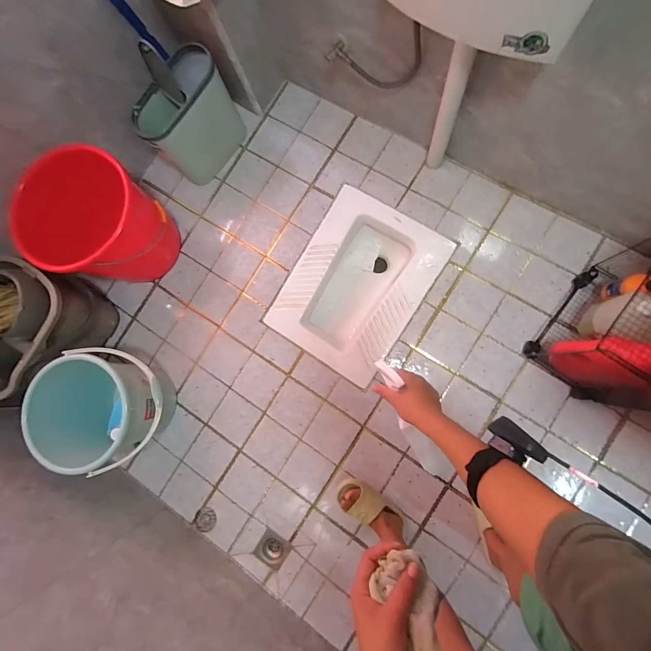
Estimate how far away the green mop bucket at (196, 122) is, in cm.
106.8
